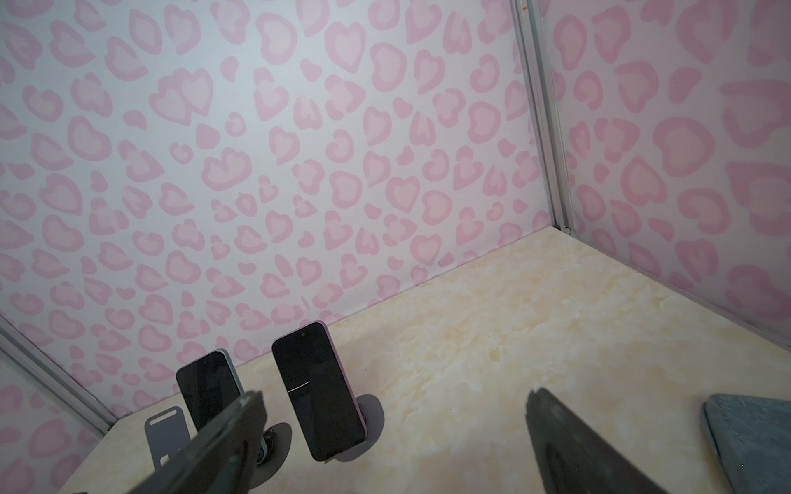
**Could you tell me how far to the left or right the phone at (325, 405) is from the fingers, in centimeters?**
Left 7.8 cm

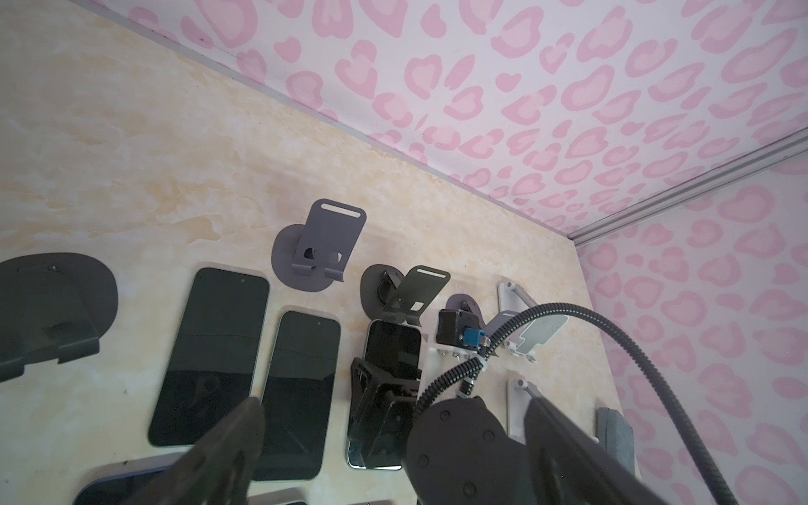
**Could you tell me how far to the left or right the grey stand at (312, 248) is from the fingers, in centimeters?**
Left 8.1 cm

